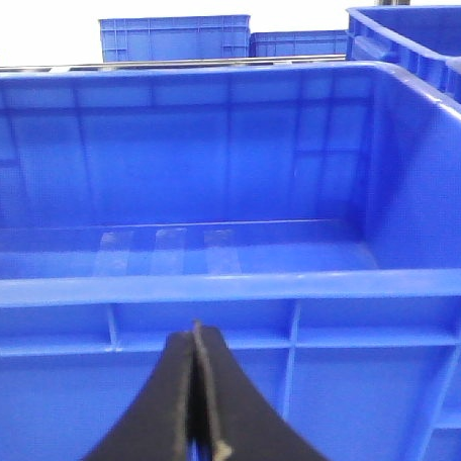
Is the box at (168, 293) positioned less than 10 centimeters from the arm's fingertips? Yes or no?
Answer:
Yes
